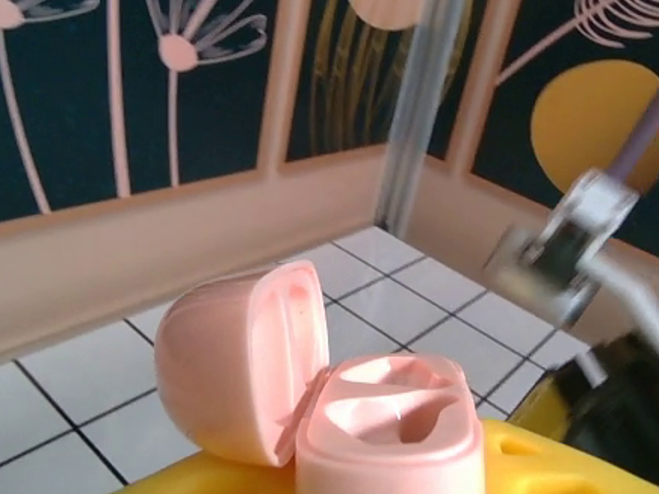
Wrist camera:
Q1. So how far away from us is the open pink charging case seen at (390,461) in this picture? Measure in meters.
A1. I'd say 0.059 m.

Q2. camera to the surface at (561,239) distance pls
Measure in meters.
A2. The depth is 0.206 m.

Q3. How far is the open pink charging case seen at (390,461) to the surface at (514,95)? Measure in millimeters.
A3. Estimated: 772 mm.

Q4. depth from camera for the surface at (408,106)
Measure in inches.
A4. Close to 33.1 in.

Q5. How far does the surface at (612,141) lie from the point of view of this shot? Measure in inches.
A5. It's roughly 27.1 in from the lens.

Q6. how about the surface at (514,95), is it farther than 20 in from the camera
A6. yep

